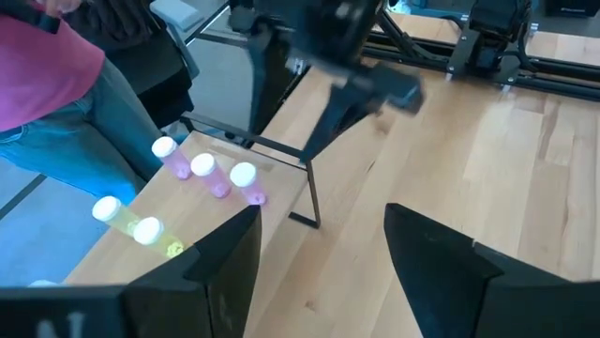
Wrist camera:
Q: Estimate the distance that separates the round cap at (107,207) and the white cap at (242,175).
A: I'd say 150 mm.
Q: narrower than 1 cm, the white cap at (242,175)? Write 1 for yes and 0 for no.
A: 0
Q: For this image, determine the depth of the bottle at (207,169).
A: I'd say 332 mm.
